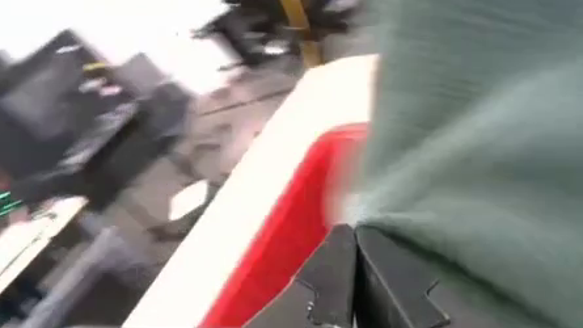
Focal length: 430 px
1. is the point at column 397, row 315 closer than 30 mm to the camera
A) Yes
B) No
B
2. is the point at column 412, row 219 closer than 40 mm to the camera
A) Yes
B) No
B
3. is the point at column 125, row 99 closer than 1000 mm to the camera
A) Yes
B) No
B
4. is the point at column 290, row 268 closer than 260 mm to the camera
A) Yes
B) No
B
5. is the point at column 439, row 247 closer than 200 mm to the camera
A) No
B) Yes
B
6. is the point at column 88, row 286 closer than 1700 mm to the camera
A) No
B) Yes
A
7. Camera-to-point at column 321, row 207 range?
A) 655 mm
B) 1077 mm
A
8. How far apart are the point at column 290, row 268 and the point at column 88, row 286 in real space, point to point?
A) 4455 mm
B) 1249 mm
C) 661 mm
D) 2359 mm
D
